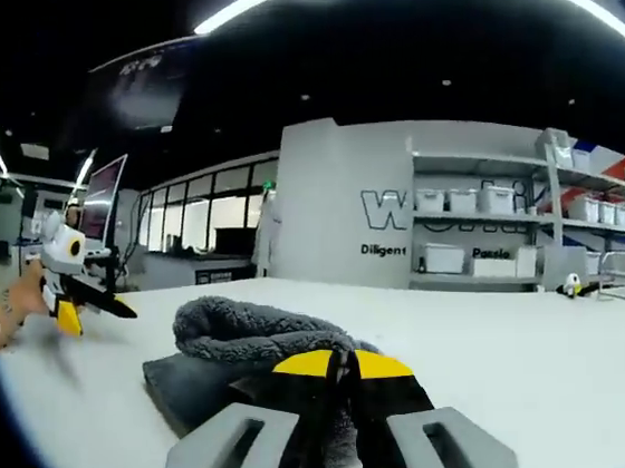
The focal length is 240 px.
<question>Estimate the camera's range to point 377,322.</question>
<answer>0.49 m.</answer>
<question>Compare point 505,314 with point 419,196: which one is closer to the camera?</question>
<answer>Point 505,314.</answer>
<question>How much distance separates the camera from point 154,274?</question>
<answer>2.36 m.</answer>
<question>closer to camera: point 490,305 or point 461,269?</question>
<answer>Point 490,305.</answer>
